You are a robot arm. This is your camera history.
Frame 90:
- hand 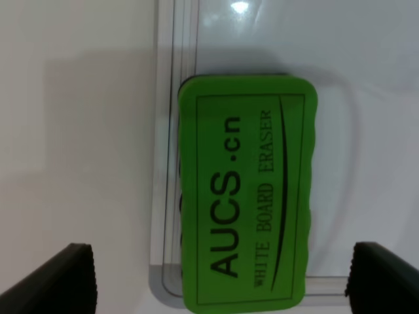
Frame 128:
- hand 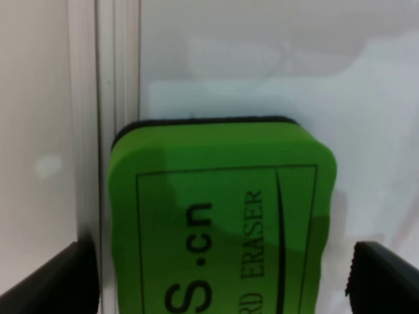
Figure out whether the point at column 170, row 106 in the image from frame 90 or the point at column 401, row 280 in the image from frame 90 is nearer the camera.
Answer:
the point at column 401, row 280 in the image from frame 90
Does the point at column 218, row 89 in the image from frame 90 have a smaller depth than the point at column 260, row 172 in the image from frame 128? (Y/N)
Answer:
N
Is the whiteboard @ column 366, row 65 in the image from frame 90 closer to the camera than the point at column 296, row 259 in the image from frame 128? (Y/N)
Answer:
N
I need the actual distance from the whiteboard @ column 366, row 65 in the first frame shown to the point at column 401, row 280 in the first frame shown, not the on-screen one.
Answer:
11 cm
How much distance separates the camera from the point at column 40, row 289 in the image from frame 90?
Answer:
9 cm
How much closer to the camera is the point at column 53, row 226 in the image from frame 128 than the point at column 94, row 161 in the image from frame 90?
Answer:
6 cm
